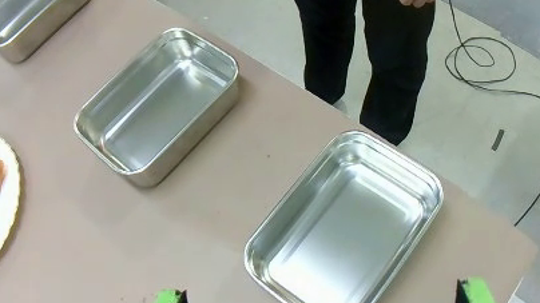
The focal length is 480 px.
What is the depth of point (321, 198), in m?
0.511
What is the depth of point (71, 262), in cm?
50.3
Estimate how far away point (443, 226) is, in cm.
49.4
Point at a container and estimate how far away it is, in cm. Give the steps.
Location: (170, 95)
Edges: (104, 161), (217, 48)
Span in the image = √((217 − 104)² + (161 − 48)²) = 160 px
Actual span ≈ 19.2 cm
Distance from the camera = focal length × actual span / span in the image = 480 × 19.2 / 160 = 57.6 cm
